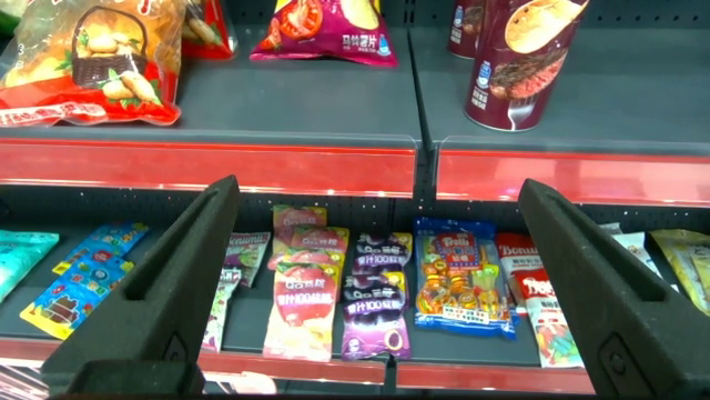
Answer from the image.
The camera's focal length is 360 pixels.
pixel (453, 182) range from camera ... 11.6 in
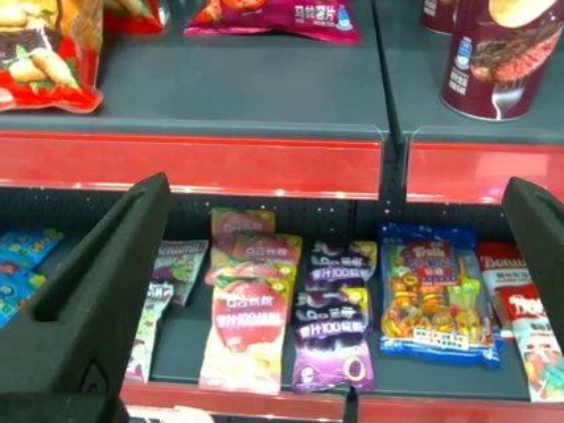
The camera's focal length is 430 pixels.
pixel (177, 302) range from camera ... 25.8 in
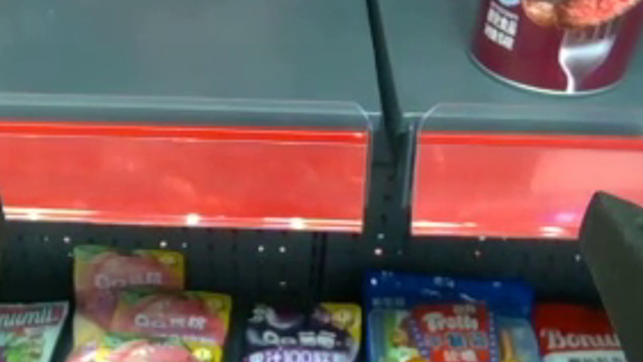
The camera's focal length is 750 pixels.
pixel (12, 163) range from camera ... 11.2 in
